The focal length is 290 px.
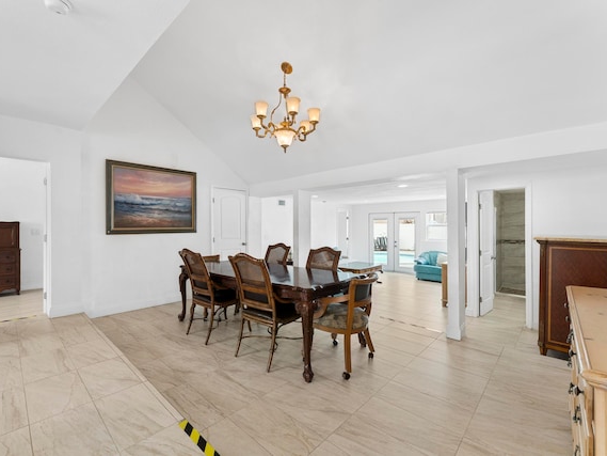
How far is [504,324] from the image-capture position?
4121 mm

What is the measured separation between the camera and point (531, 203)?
4.03 metres

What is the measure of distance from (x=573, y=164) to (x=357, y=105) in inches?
97.7

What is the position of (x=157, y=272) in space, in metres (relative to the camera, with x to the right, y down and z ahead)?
(-2.49, 0.76, 4.81)

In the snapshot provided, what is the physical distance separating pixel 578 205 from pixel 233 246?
5362mm

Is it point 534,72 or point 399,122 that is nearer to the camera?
point 534,72

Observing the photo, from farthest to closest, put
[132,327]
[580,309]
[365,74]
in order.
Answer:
[132,327]
[365,74]
[580,309]

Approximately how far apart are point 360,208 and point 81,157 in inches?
322

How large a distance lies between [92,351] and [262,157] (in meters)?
3.69

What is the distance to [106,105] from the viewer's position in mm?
4233

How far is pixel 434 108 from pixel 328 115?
4.08 ft

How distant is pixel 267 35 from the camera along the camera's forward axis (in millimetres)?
3013

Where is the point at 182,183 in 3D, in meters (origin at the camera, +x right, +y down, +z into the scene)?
(-2.16, -0.80, 5.08)

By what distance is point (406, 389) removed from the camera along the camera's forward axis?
240 centimetres

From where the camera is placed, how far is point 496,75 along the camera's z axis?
2613 millimetres

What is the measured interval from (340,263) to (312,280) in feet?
18.3

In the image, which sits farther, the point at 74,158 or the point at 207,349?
the point at 74,158

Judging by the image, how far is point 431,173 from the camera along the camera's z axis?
3.78 metres

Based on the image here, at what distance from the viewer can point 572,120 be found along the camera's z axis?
276 centimetres

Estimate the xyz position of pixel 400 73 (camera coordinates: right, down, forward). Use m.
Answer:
(0.95, -1.52, 2.88)

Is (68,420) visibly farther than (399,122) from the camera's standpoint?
No

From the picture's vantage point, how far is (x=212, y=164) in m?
5.55

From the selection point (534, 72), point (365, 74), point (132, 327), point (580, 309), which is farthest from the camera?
point (132, 327)
